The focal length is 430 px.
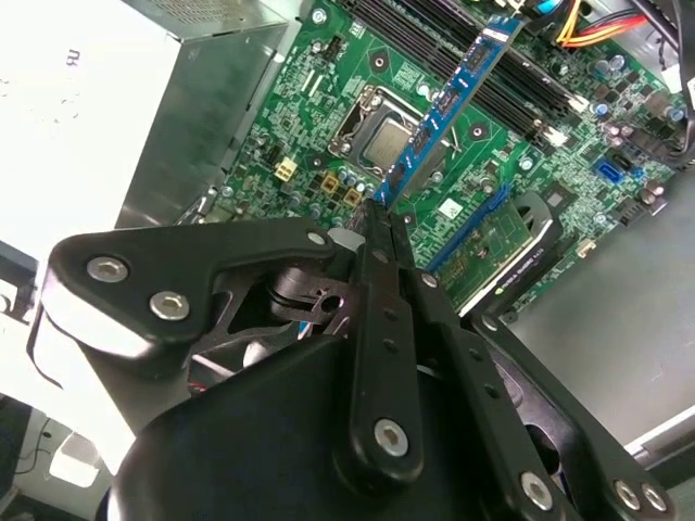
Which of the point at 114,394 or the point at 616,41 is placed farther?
the point at 616,41

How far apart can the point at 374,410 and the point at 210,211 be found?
11.00 inches

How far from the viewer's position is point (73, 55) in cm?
13.7

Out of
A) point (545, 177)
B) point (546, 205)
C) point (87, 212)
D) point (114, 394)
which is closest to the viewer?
point (114, 394)

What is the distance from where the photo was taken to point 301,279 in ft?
0.366

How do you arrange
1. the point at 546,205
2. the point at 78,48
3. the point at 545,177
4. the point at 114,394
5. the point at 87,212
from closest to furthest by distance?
1. the point at 114,394
2. the point at 78,48
3. the point at 87,212
4. the point at 546,205
5. the point at 545,177

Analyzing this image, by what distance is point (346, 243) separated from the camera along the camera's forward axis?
13.6 centimetres

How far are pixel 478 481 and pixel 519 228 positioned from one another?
0.191m

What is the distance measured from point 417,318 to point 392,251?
0.098 feet

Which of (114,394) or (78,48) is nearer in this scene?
(114,394)

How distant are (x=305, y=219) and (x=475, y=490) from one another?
0.078 meters

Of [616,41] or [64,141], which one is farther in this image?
[616,41]

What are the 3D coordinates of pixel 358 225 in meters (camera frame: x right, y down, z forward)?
(0.005, -0.011, 0.155)

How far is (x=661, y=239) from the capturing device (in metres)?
0.258

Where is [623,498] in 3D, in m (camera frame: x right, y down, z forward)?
(0.052, 0.045, 0.080)

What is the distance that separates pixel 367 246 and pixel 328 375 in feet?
0.182

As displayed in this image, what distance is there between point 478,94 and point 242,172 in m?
0.163

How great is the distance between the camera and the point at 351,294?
0.108 meters

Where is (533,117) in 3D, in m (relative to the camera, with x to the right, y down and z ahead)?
(0.115, -0.085, 0.261)

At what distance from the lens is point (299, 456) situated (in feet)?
0.209

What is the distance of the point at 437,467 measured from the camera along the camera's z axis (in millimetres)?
73

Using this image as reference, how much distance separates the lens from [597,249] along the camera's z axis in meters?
0.299

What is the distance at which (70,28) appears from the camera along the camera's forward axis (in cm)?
13.3
